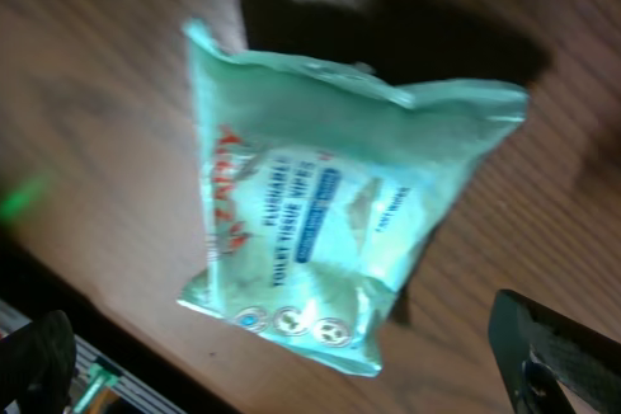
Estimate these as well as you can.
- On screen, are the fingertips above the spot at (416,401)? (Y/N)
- Y
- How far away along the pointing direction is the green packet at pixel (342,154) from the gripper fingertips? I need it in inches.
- roughly 1.0 in
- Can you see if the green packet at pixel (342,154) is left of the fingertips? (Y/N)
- N
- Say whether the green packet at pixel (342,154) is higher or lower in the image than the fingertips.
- higher
